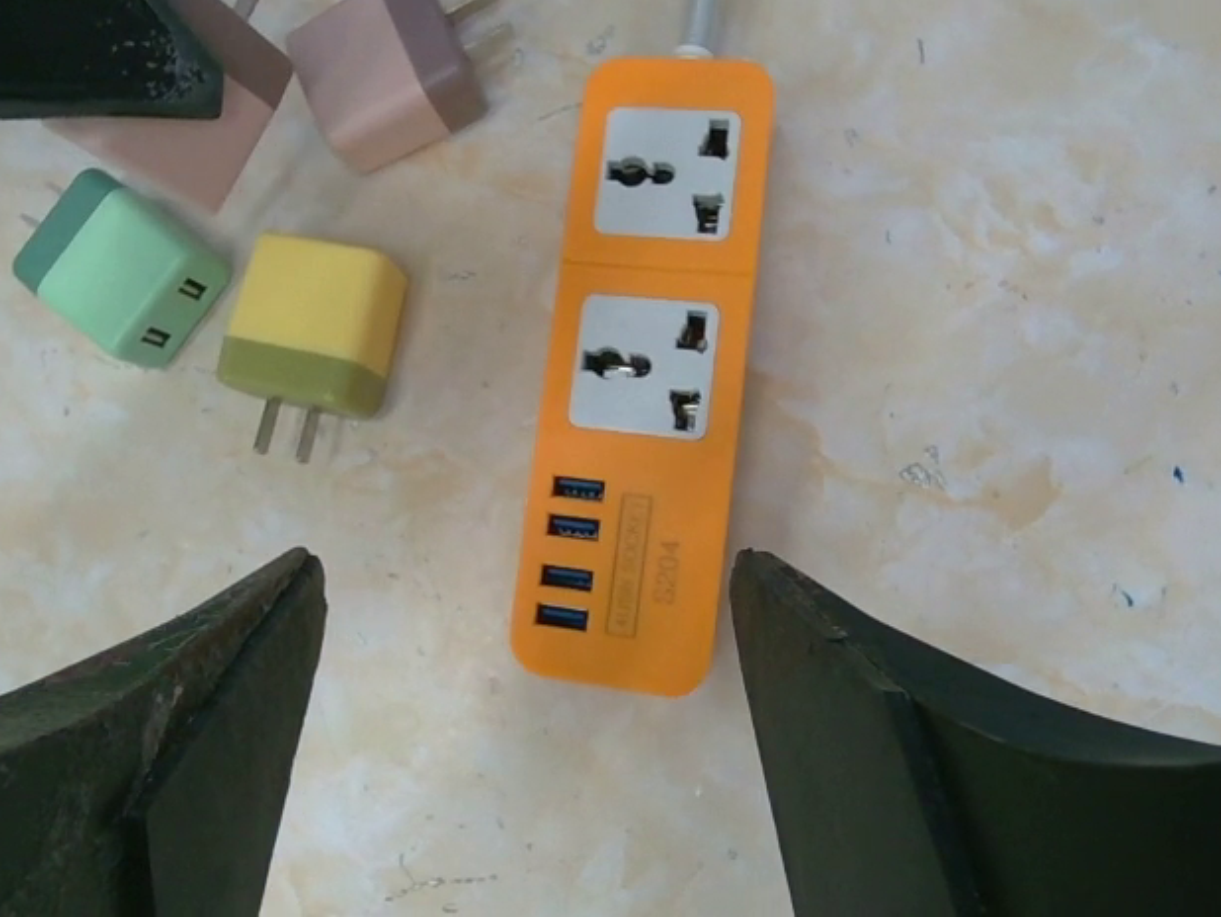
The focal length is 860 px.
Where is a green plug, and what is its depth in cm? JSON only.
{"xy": [115, 265], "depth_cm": 24.1}
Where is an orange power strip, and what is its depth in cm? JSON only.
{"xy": [645, 374], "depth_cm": 21.0}
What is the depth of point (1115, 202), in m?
0.225
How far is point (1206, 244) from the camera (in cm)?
22.0
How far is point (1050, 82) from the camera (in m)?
0.231
